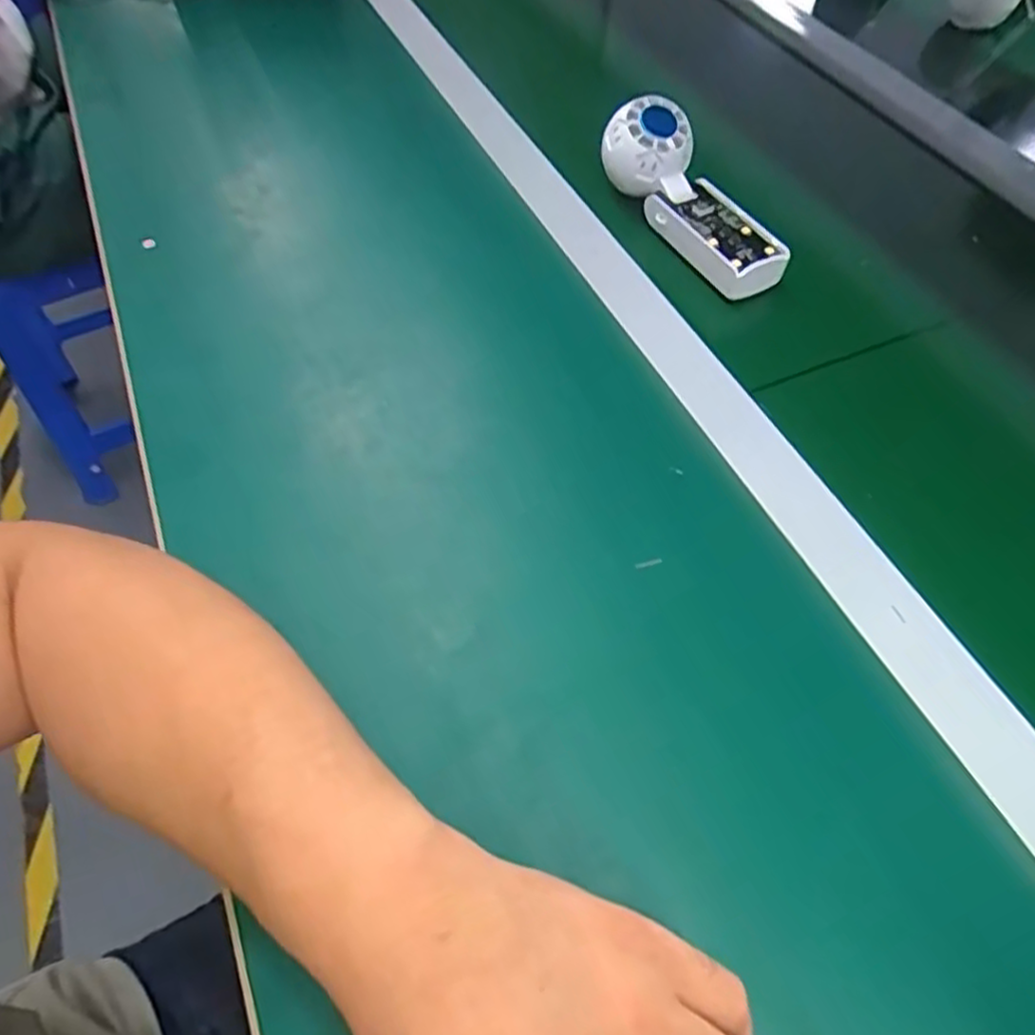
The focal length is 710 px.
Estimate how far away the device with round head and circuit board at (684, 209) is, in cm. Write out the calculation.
Endpoints: (618, 109), (759, 294)
Physical span: about 16.2 cm
Span in the image = sqrt((759 - 618)^2 + (294 - 109)^2) = 233 px
Distance from the camera = focal length * physical span / span in the image = 710 * 16.2 / 233 = 49.4 cm
